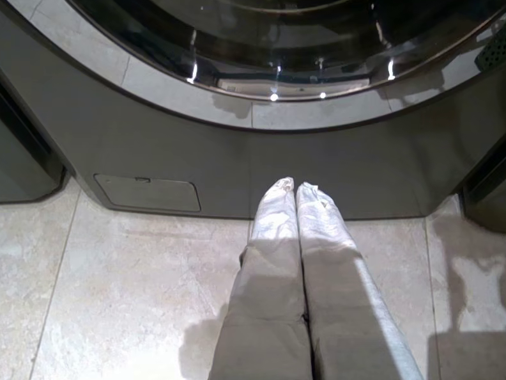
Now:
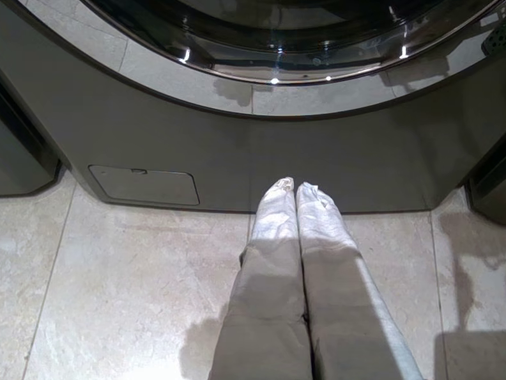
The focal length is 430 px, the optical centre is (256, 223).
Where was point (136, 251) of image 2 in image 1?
[139, 256]
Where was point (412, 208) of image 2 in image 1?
[407, 215]
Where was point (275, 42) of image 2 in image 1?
[273, 59]
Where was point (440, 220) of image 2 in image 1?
[434, 226]
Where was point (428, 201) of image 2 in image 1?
[422, 208]
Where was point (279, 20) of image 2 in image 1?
[277, 36]
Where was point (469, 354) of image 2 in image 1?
[461, 357]
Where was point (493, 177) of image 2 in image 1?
[485, 185]
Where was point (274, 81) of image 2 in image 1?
[272, 97]
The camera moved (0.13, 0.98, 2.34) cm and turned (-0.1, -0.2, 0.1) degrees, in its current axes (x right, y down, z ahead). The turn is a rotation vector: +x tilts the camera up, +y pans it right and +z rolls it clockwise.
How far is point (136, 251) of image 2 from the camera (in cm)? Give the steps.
Same point in image 1: (139, 256)
Lens distortion: small
With the camera's turn undone = (139, 256) rotated by (0.1, 0.2, -0.1) degrees = (141, 255)
Shift in x = 141 − 136 = 5 px, too small to triangulate
Depth ≈ 76.1 cm
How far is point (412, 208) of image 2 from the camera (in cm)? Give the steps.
Same point in image 1: (407, 215)
Lens distortion: small
With the camera's turn undone = (407, 215) rotated by (0.1, 0.2, -0.1) degrees = (409, 214)
Shift in y = 214 − 208 = 6 px, too small to triangulate
Depth ≈ 76.2 cm
